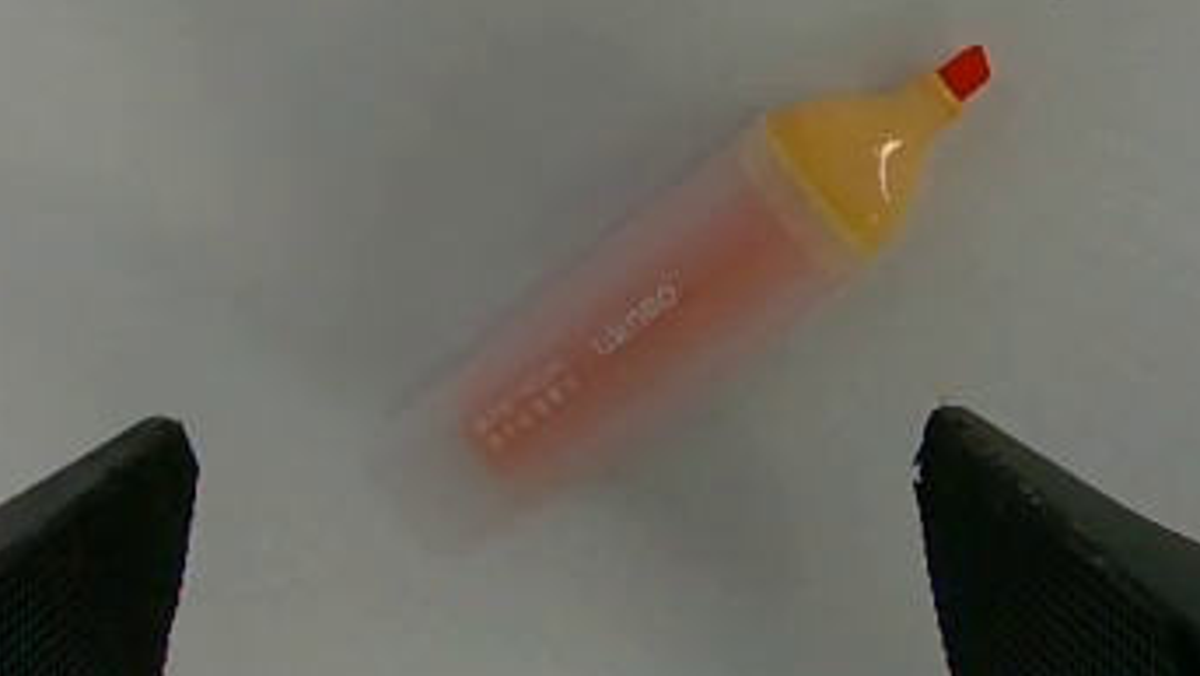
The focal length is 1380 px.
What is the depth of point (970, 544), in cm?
13.2
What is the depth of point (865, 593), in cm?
19.5
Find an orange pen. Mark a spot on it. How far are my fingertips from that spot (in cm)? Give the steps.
Where the fingertips would meet: at (547, 447), depth ≈ 14.9 cm
Orange pen: at (802, 197), depth ≈ 17.6 cm
Ahead = object depth − fingertip depth = 17.6 − 14.9 = 2.7 cm
Right of the fingertips ≈ 3.2 cm
Down from the fingertips ≈ -2.8 cm
Distance = √(ahead² + right² + down²) = √(2.7² + 3.2² + (-2.8)²) = 5.0 cm
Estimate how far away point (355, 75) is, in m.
0.204
